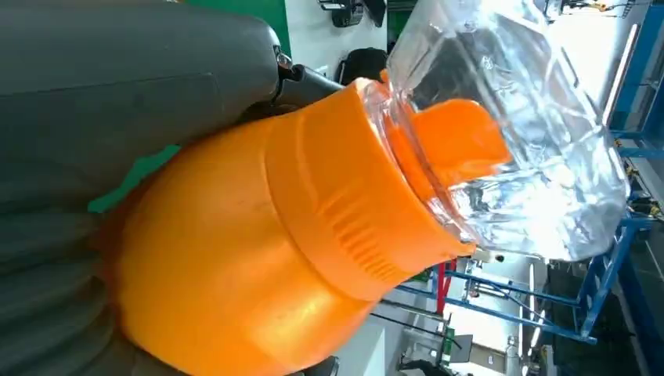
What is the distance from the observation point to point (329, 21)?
0.818 meters

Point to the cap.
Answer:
(502, 133)
